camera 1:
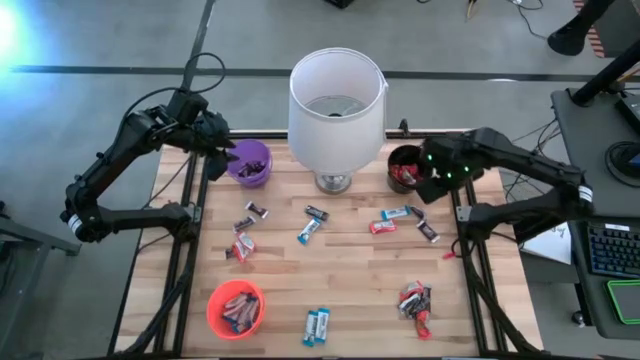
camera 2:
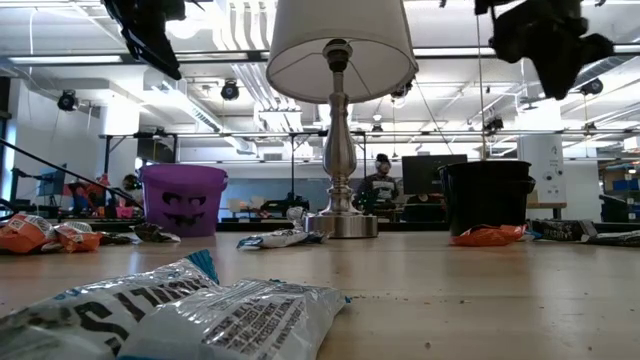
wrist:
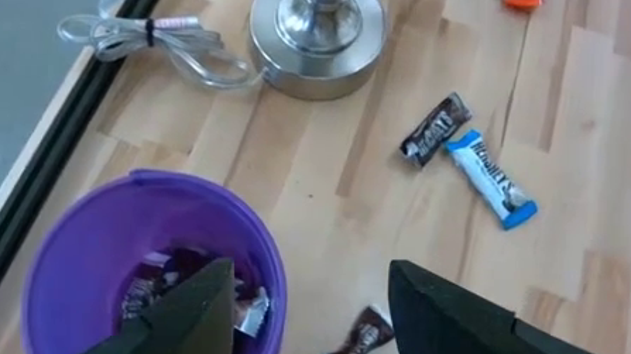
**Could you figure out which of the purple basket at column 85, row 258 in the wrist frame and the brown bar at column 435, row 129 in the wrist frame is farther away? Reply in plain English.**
In terms of distance to the camera, between the purple basket at column 85, row 258 in the wrist frame and the brown bar at column 435, row 129 in the wrist frame the larger belongs to the brown bar.

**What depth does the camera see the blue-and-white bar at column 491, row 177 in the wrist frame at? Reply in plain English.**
From the lens, the blue-and-white bar at column 491, row 177 in the wrist frame is about 410 millimetres away.

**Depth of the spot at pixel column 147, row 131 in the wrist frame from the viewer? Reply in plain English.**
Seen from the camera, the spot at pixel column 147, row 131 in the wrist frame lies at a depth of 399 millimetres.

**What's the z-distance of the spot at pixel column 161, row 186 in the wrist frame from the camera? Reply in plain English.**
As far as I can tell, the spot at pixel column 161, row 186 in the wrist frame is 273 millimetres from the camera.

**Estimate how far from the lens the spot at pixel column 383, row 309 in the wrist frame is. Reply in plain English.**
The distance from the camera to the spot at pixel column 383, row 309 in the wrist frame is 370 millimetres.

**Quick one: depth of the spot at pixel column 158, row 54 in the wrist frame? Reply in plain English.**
Along the camera's viewing axis, the spot at pixel column 158, row 54 in the wrist frame is 428 millimetres out.

